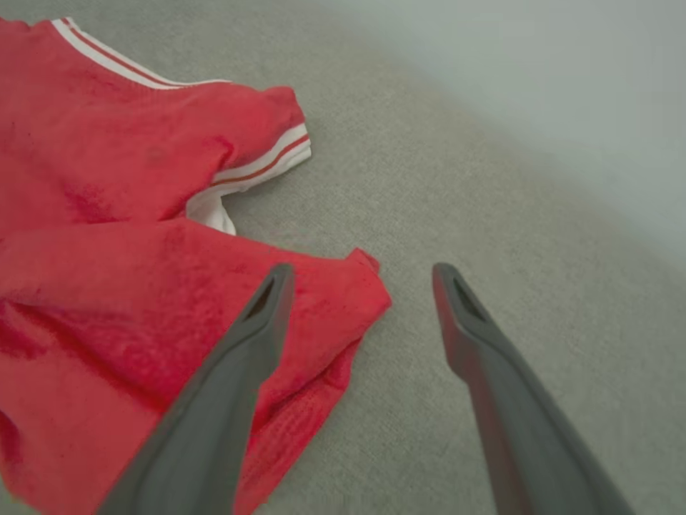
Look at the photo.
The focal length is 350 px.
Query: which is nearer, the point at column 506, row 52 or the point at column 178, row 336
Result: The point at column 178, row 336
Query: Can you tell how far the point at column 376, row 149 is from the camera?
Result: ~10.9 in
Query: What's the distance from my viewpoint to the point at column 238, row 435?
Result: ~2.8 in
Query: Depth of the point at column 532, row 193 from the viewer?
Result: ~11.6 in
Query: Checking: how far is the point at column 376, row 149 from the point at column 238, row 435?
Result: ~9.7 in
